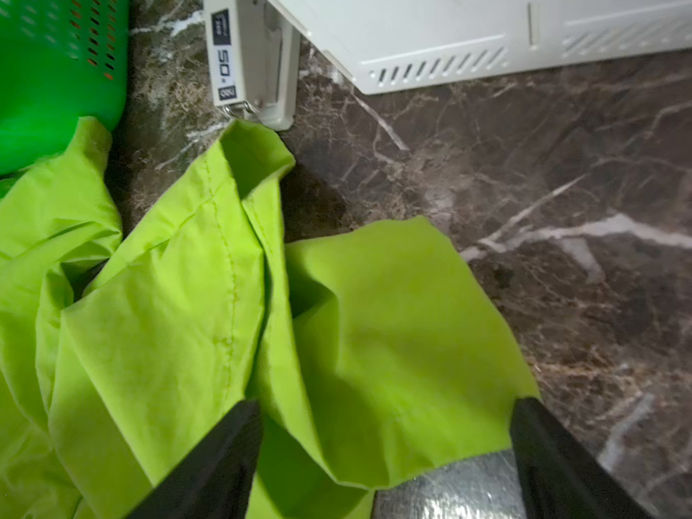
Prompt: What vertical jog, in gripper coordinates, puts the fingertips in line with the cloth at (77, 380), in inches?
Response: Shift 3.4 inches down.

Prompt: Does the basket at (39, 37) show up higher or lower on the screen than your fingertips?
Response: In the picture, the basket at (39, 37) appears higher than the fingertips.

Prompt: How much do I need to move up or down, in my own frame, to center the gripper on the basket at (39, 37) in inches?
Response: 3.6 inches up relative to the gripper axis.

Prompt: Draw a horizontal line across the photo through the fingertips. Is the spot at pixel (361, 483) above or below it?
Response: In the photo, the spot at pixel (361, 483) is below the fingertips.

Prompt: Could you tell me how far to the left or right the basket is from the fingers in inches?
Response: Approximately 8.5 inches left.

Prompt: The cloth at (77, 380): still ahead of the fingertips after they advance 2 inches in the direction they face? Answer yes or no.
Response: Yes.

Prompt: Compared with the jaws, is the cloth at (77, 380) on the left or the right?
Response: Left, no doubt.

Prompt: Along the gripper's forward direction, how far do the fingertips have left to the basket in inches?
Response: 6.8 inches forward.

